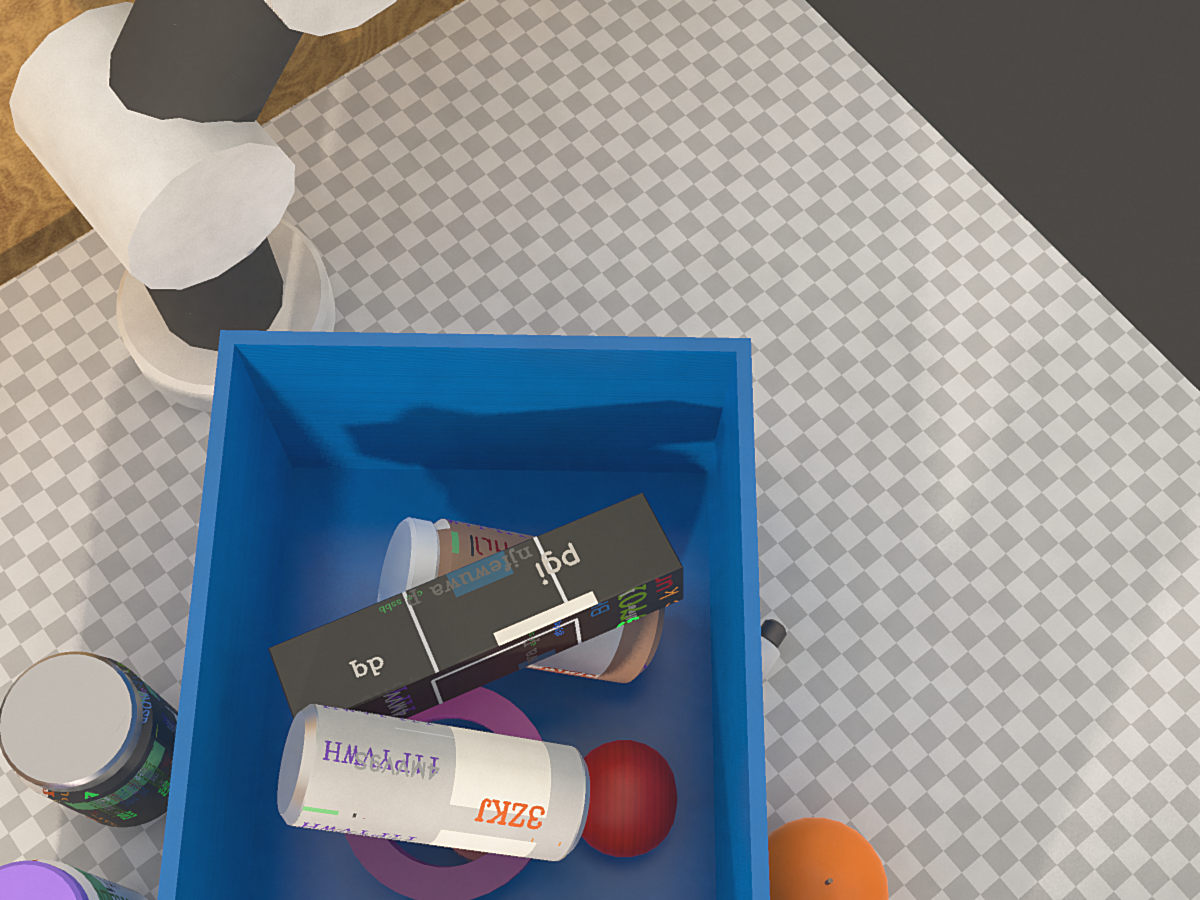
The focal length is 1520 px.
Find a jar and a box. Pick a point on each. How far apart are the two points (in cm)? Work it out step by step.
Jar: pixel (90, 738), depth ≈ 71.8 cm
Box: pixel (486, 617), depth ≈ 71.8 cm
Offset in the image plane ≈ 19.6 cm
Depth offset = 71.8 − 71.8 = 0.0 cm
Distance = √(offset in the image plane² + depth offset²) = √(19.6² + 0.0²) = 19.6 cm
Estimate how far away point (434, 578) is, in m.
0.76
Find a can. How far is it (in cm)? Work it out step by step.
Pixel: (432, 784)
Edge pixels: (282, 761), (588, 805)
Size in the image = √((588 − 282)² + (805 − 761)²) = 309 px
Real size ≈ 13.8 cm
Distance from the camera = focal length × real size / size in the image = 1520 × 13.8 / 309 = 67.9 cm
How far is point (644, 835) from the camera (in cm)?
77.2
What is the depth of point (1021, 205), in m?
2.07
